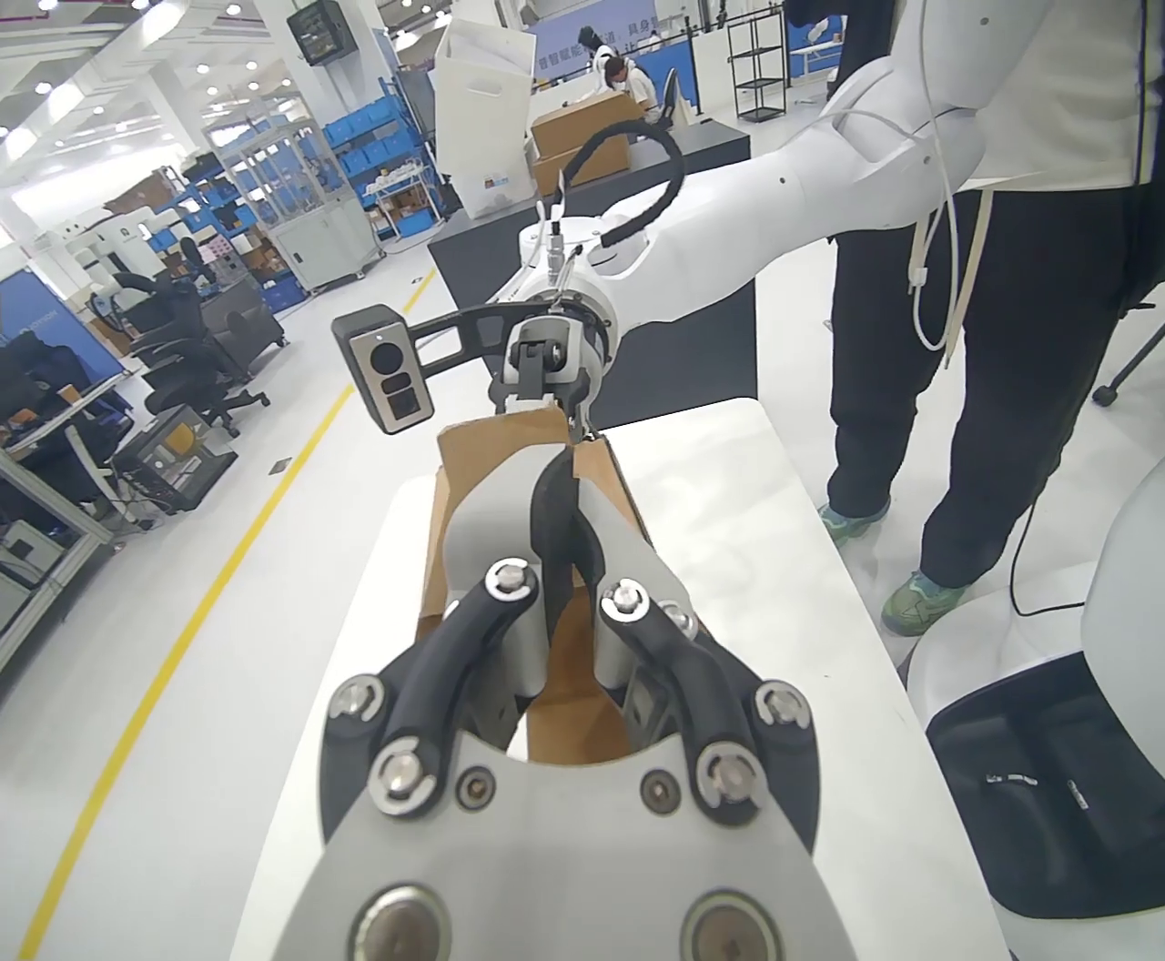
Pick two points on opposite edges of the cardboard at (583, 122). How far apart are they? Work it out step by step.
True span ≈ 22.8 cm
Edges: (535, 140), (637, 103)
Apparent span = √((637 - 535)² + (140 - 103)²) = 109 px
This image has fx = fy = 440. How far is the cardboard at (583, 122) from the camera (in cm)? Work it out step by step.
Depth = focal length × true span / apparent span = 440 × 22.8 / 109 = 92.0 cm
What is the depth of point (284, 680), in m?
1.37
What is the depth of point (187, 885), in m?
1.00
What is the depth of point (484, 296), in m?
1.08
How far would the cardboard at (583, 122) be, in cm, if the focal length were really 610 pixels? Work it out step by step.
Depth = focal length × true span / apparent span = 610 × 22.8 / 109 = 127.6 cm
